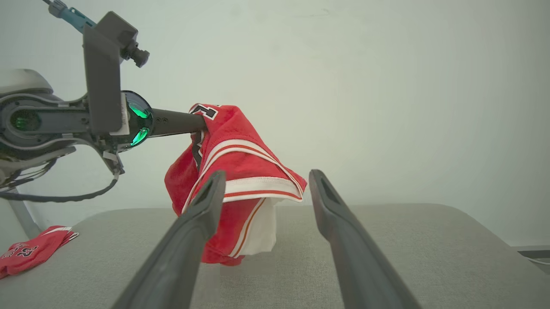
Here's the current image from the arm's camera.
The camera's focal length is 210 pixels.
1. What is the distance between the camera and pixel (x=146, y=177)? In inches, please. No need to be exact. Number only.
31
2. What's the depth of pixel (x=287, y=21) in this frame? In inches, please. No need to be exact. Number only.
23
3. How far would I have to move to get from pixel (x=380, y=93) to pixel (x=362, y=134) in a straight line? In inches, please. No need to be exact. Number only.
5
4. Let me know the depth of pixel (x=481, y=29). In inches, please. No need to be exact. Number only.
20
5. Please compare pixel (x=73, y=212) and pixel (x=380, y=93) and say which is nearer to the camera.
pixel (x=380, y=93)
